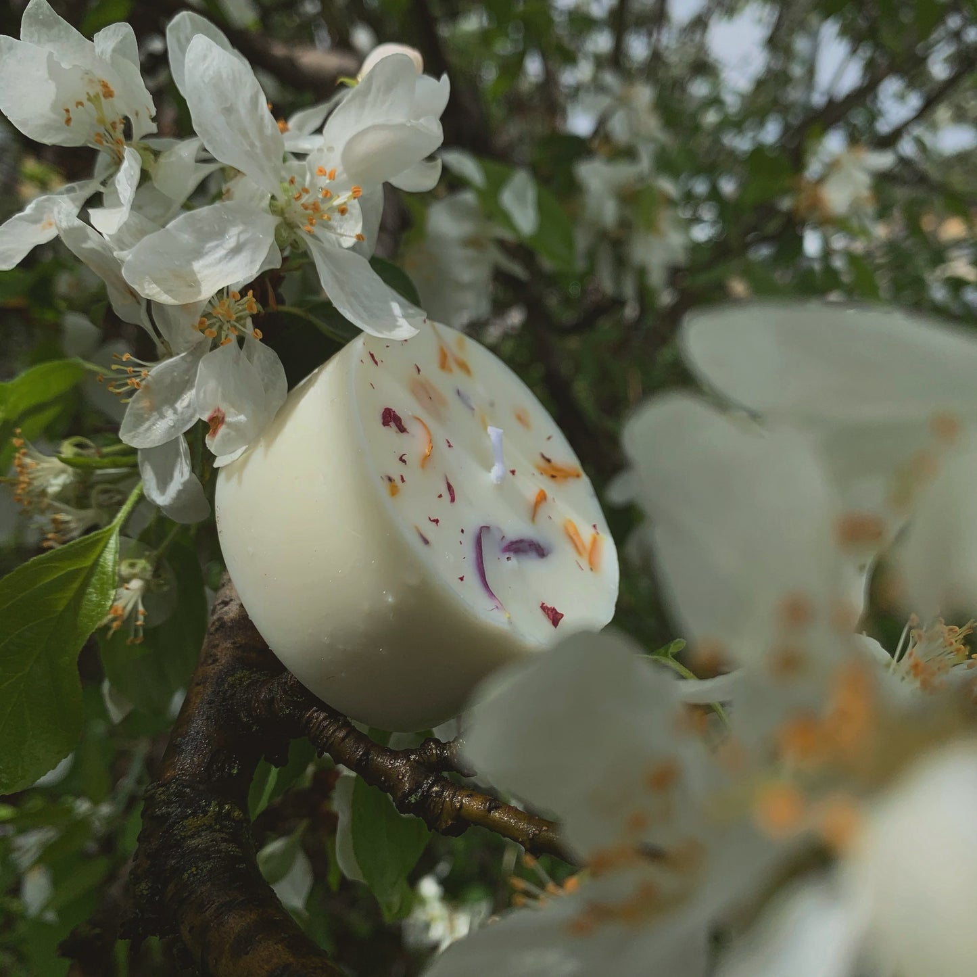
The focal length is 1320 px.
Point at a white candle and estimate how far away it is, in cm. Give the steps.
Location: (412, 529)
Edges: (219, 512), (614, 550)
Size in pixels = √((614 − 219)² + (550 − 512)²) = 397 px
Actual size ≈ 5.0 cm
Depth = focal length × actual size / size in pixels = 1320 × 5.0 / 397 = 16.6 cm
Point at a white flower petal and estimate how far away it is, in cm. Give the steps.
Location: (733, 520)
Edges: (667, 395), (775, 632)
Size in pixels = √((775 − 667)² + (632 − 395)²) = 260 px
Actual size ≈ 2.3 cm
Depth = focal length × actual size / size in pixels = 1320 × 2.3 / 260 = 11.7 cm
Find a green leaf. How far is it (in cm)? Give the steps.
Location: (161, 643)
Edges: (134, 706), (199, 561)
Size in pixels = √((199 − 134)² + (706 − 561)²) = 159 px
Actual size ≈ 2.5 cm
Depth = focal length × actual size / size in pixels = 1320 × 2.5 / 159 = 20.8 cm
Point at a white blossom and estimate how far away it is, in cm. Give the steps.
Location: (293, 188)
Edges: (123, 267), (443, 109)
Size in pixels = √((443 − 123)² + (267 − 109)²) = 357 px
Actual size ≈ 4.8 cm
Depth = focal length × actual size / size in pixels = 1320 × 4.8 / 357 = 17.7 cm
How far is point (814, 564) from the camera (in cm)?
11.5
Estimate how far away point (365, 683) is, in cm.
16.5
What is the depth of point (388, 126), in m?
0.178
